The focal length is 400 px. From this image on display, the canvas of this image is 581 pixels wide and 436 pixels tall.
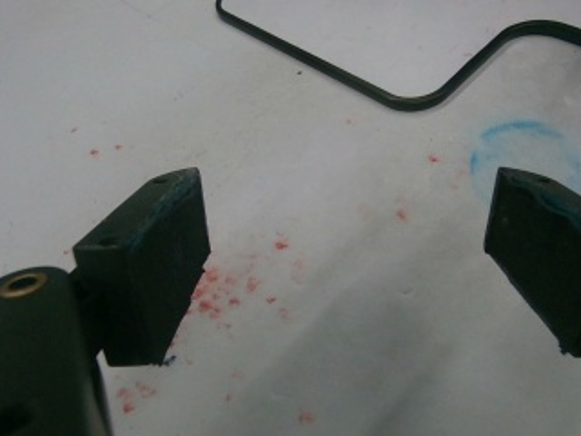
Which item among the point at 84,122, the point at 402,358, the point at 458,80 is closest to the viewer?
the point at 402,358

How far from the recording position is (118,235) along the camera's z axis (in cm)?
7.6

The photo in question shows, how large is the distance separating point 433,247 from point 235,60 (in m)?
0.146

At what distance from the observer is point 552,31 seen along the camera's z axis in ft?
0.562

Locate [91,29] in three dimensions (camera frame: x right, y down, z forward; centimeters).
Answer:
(-12.5, -11.9, 26.0)

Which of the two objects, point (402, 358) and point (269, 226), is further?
point (269, 226)

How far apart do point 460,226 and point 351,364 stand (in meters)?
0.061

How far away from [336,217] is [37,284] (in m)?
0.098

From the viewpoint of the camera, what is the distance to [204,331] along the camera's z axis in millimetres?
136

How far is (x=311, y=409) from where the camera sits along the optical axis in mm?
115

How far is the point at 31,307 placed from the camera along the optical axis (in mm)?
67

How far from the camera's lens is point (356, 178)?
155mm

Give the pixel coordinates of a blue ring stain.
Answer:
(534, 158)

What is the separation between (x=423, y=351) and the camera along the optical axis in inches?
4.57

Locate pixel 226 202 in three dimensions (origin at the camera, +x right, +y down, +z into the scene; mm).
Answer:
(-26, -6, 163)

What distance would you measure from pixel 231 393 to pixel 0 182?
0.157 m

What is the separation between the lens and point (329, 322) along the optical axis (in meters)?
0.128

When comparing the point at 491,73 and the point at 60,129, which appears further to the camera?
the point at 60,129
